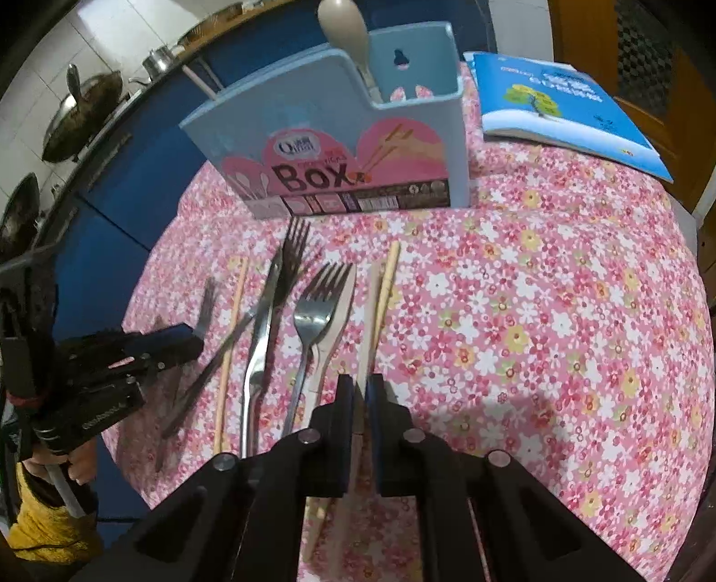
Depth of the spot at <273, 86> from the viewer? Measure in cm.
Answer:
11.2
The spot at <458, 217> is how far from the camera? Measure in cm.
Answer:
15.9
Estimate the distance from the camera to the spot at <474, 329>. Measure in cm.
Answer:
12.6
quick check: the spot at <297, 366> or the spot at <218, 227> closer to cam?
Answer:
spot at <297, 366>
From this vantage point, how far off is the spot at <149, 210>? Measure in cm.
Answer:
48.3
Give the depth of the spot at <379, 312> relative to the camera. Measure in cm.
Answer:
14.8
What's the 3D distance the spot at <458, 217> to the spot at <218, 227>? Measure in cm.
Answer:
22.4
